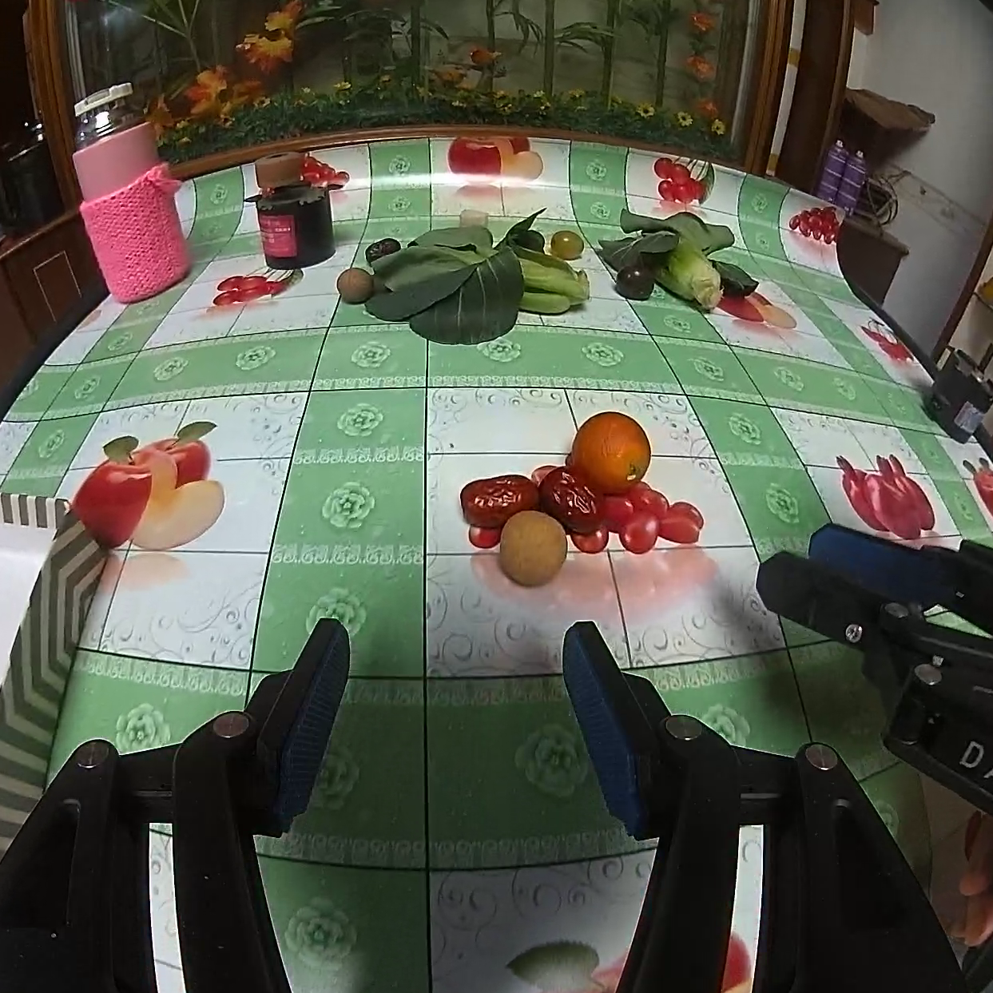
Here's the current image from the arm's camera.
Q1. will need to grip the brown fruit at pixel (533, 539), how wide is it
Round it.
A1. 2 cm

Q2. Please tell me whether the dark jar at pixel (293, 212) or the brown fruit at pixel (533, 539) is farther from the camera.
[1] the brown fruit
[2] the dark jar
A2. [2] the dark jar

